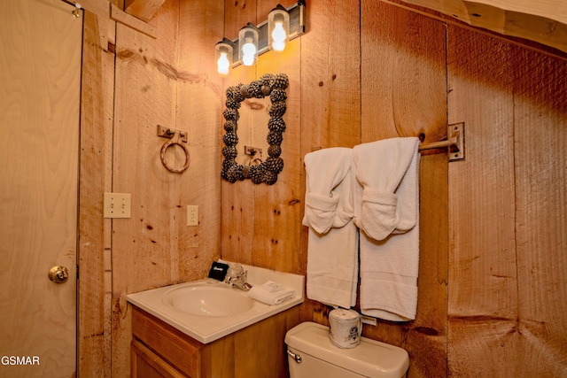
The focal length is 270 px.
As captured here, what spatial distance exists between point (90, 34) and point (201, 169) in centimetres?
77

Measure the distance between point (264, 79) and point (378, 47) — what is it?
0.59 meters

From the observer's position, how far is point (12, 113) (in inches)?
39.7

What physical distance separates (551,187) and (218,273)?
1433 mm

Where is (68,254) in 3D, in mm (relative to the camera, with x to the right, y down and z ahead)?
(-880, 269, 1124)

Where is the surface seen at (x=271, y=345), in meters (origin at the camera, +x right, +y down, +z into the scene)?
(-0.05, 0.63, 1.11)

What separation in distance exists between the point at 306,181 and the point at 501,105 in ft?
2.28

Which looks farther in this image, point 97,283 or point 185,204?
point 185,204

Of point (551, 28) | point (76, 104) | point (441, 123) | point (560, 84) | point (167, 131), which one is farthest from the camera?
point (167, 131)

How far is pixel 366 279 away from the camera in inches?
39.2

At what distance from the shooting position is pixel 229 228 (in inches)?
63.5

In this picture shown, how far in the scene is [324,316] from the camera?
1.17 m

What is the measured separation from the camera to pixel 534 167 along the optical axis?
30.5 inches

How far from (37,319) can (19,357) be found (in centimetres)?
13

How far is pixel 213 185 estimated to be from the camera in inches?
64.3

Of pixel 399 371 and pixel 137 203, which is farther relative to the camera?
pixel 137 203

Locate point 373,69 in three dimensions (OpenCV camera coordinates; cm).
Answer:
(36, -48, 110)

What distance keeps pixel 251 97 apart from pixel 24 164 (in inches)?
40.0

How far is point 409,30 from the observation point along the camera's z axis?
3.35 feet

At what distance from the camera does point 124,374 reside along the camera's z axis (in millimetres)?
1266

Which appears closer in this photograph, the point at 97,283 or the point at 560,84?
the point at 560,84

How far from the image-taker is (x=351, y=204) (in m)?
1.06

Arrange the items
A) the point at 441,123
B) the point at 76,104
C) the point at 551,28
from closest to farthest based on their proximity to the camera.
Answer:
the point at 551,28, the point at 441,123, the point at 76,104
